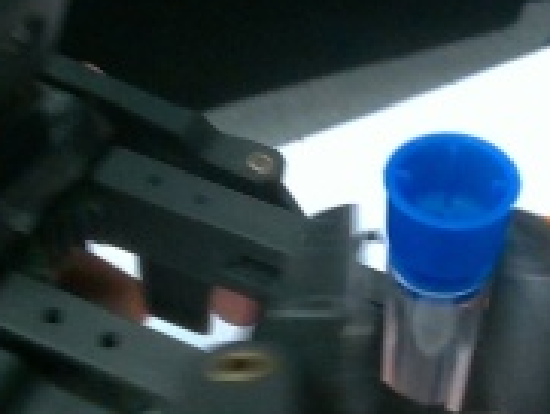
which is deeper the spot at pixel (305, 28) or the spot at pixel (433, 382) The spot at pixel (305, 28).
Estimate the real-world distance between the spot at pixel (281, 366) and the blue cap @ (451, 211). 2.8 cm.
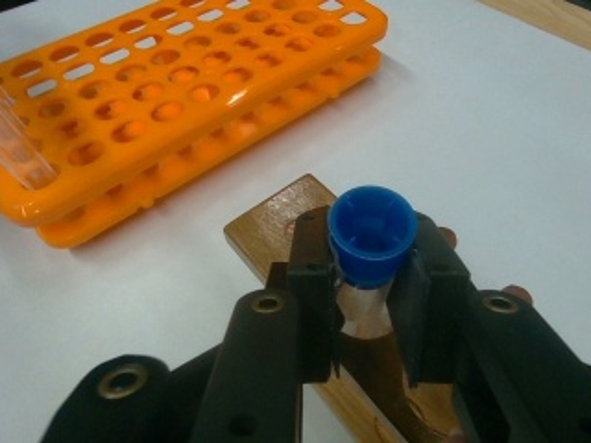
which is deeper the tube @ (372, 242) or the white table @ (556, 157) The white table.
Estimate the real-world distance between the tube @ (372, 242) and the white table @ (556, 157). 21.6 cm.
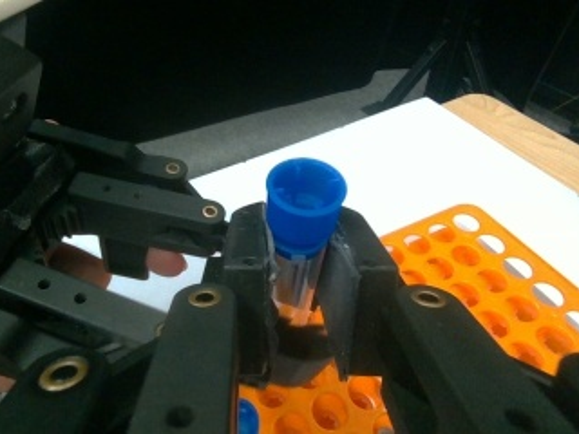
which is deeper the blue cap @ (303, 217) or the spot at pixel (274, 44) The spot at pixel (274, 44).
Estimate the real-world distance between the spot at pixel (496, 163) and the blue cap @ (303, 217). 40.9 cm.
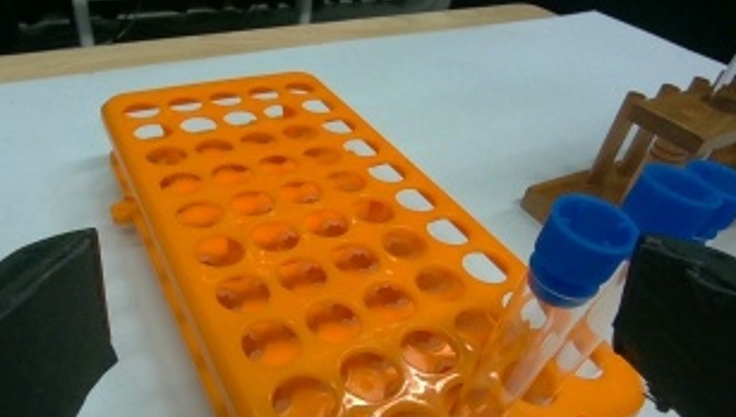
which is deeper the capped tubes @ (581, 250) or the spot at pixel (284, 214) The spot at pixel (284, 214).
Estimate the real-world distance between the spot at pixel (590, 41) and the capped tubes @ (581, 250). 56.5 cm.
